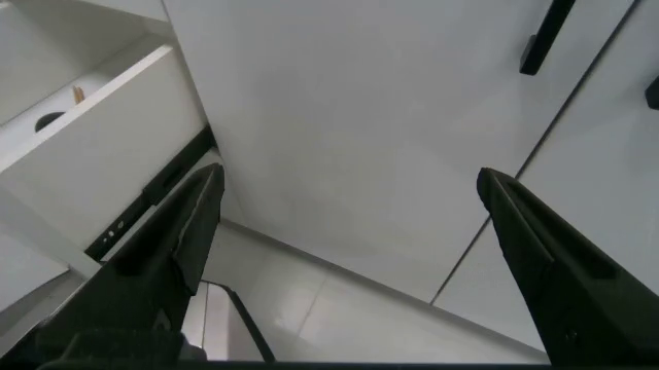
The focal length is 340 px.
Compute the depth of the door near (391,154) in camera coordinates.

38.9 cm

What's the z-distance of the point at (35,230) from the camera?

35.0 cm

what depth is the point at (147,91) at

41.7 cm

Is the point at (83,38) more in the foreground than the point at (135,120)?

no

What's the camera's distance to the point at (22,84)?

55.3 cm

